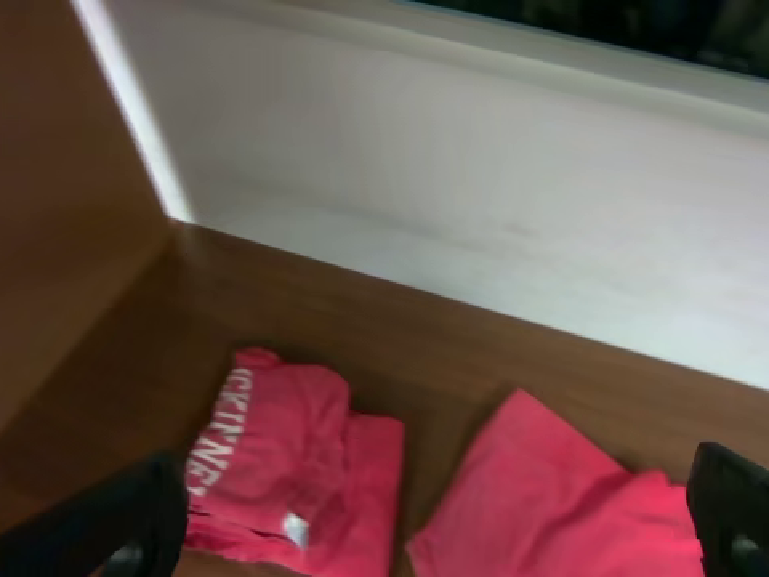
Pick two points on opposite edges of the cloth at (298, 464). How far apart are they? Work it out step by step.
True size ≈ 22.4 cm
Edges: (195, 444), (398, 484)
Size in pixels = √((398 − 195)² + (484 − 444)²) = 207 px
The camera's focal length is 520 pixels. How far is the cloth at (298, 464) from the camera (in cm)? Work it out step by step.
Distance from the camera = focal length × true size ÷ size in pixels = 520 × 22.4 ÷ 207 = 56.3 cm
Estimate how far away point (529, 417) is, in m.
0.67
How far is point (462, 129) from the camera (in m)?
0.56
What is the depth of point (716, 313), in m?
0.66
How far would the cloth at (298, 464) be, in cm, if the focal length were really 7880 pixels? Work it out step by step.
Distance from the camera = focal length × true size ÷ size in pixels = 7880 × 22.4 ÷ 207 = 852.7 cm
